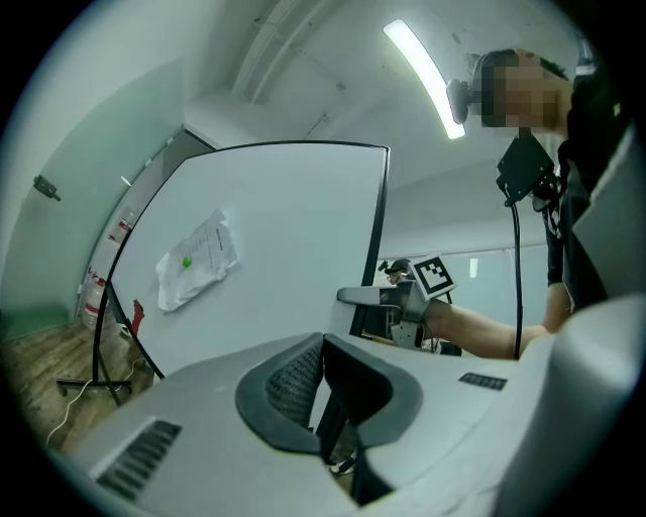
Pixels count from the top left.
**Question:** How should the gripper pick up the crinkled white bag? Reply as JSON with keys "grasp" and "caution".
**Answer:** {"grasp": "pinch a loose fold or edge of the bag", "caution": "close gently, the contents aren't visible"}

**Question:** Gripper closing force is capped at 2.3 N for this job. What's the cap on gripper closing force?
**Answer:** 2.3 N

**Question:** Which one's nearer, pixel <329, 115> or the board at pixel <294, 253>?
**Answer:** Should be the board at pixel <294, 253>.

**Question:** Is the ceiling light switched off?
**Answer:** No, it's lit.

**Question:** Could you estimate how far pixel <447, 181> is from the camera?
**Answer:** About 192.2 centimeters.

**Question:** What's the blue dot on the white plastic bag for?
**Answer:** The dot on the bag is green, not blue, and its purpose isn't clear from the photo.

